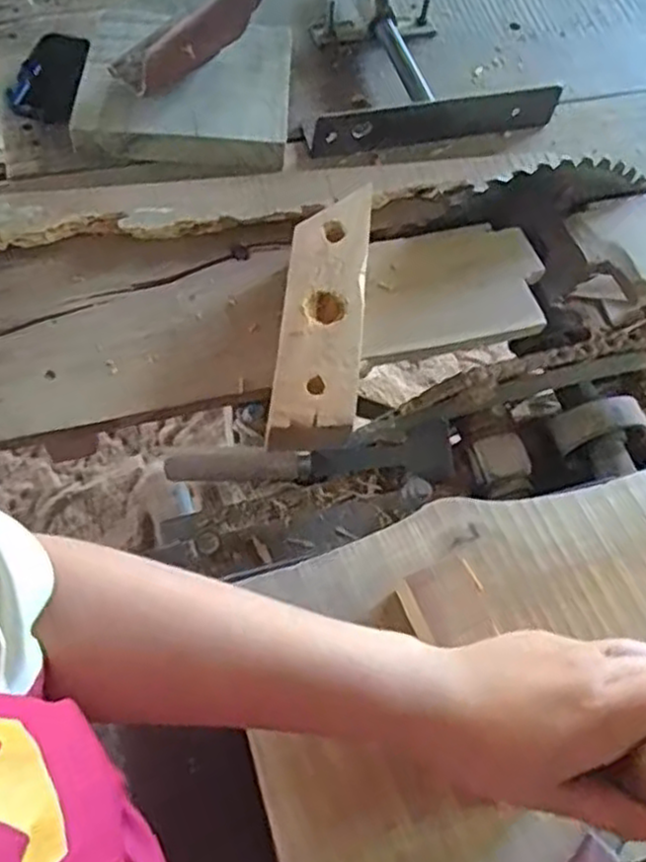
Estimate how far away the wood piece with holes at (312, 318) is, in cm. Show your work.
Edge pixels: (338, 202), (307, 451)
Physical size ~ 19.6 cm
Size in pixels = sqrt((338 - 307)**2 + (451 - 202)**2) = 251 px
Focal length ~ 740 px
Depth = focal length * physical size / size in pixels = 740 * 19.6 / 251 = 57.8 cm
